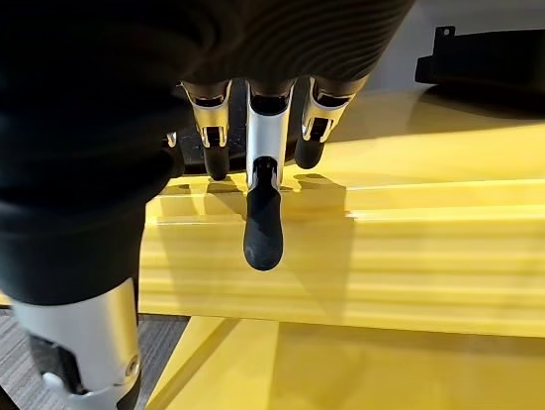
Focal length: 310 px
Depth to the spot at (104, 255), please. Roughly 5.9 centimeters
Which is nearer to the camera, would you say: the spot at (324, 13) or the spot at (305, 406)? The spot at (324, 13)
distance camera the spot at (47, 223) Roughly 4.9 centimeters
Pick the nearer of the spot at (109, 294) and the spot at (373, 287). The spot at (109, 294)
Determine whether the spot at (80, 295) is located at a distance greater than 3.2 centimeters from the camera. Yes
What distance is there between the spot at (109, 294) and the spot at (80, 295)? Roughly 0.6 centimeters
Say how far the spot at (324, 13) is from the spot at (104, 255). Roughly 6.6 centimeters
